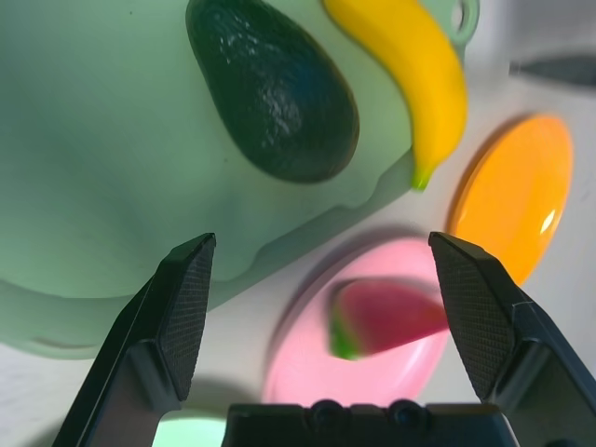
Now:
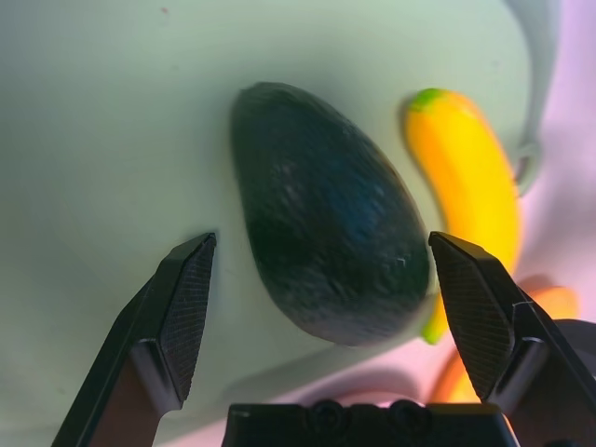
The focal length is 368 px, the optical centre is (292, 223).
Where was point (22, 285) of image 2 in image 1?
[104, 205]
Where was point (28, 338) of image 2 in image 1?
[121, 241]
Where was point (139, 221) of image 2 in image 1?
[162, 142]
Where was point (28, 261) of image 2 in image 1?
[102, 187]
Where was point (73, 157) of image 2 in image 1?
[104, 107]
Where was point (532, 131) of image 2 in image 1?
out of view
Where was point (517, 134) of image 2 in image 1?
out of view
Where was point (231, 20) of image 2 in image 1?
out of view
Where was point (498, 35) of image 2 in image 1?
out of view
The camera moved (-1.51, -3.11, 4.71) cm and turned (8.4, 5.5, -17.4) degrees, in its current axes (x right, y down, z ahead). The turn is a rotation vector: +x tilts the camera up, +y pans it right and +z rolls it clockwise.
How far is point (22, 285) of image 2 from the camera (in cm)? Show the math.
Same point in image 1: (104, 205)
Lens distortion: small
Corrected for the turn = (104, 205) rotated by (-8.4, -5.5, 17.4) degrees = (66, 195)
Shift in y = 195 - 285 = -90 px
Pixels from centre = 195 - 223 = -28 px
Depth = (focal length * move down - pixels from centre * move ahead) / shift = (368 * (-3.11) - (-28) * 4.71) / (-90) = (-1144.48 - (-131.88)) / (-90) = -1012.6 / (-90) = 11.3 cm
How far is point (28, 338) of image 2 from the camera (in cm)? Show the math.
Same point in image 1: (121, 241)
Lens distortion: small
Corrected for the turn = (121, 241) rotated by (-8.4, -5.5, 17.4) degrees = (69, 236)
Shift in y = 236 - 338 = -102 px
Pixels from centre = 236 - 223 = 13 px
Depth = (focal length * move down - pixels from centre * move ahead) / shift = (368 * (-3.11) - 13 * 4.71) / (-102) = (-1144.48 - 61.23) / (-102) = -1205.71 / (-102) = 11.8 cm
